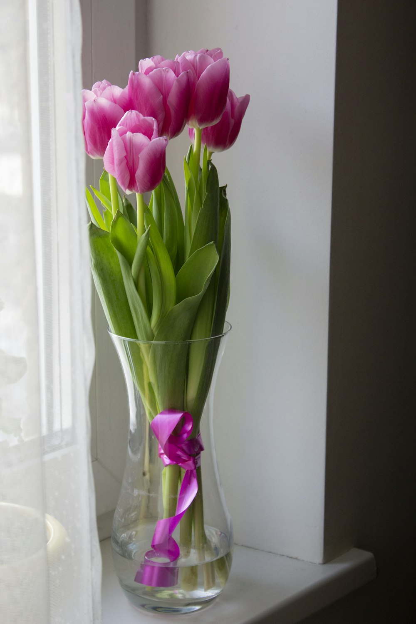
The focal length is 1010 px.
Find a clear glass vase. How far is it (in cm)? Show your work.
Location: (172, 483)
Opposite edges: (169, 343), (172, 610)
Span in pixels = sqrt((172 - 169)**2 + (610 - 343)**2) = 267 px
True span ~ 22.2 cm
Depth = focal length * true span / span in pixels = 1010 * 22.2 / 267 = 84.0 cm
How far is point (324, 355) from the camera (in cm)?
92.8
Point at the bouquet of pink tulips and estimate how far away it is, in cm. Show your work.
Location: (158, 235)
Opposite edges: (162, 59), (195, 520)
Span in pixels = sqrt((195 - 162)**2 + (520 - 59)**2) = 462 px
True span ~ 36.9 cm
Depth = focal length * true span / span in pixels = 1010 * 36.9 / 462 = 80.7 cm
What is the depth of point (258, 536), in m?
0.99
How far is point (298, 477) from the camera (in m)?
0.96
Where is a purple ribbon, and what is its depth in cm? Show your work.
Location: (185, 498)
Opposite edges: (159, 586), (183, 412)
Span in pixels = sqrt((183 - 159)**2 + (586 - 412)**2) = 176 px
True span ~ 14.4 cm
Depth = focal length * true span / span in pixels = 1010 * 14.4 / 176 = 82.6 cm
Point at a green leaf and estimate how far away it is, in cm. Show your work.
Location: (205, 318)
Opposite edges: (194, 419), (224, 186)
Span in pixels = sqrt((224 - 194)**2 + (419 - 186)**2) = 235 px
True span ~ 19.3 cm
Depth = focal length * true span / span in pixels = 1010 * 19.3 / 235 = 82.9 cm
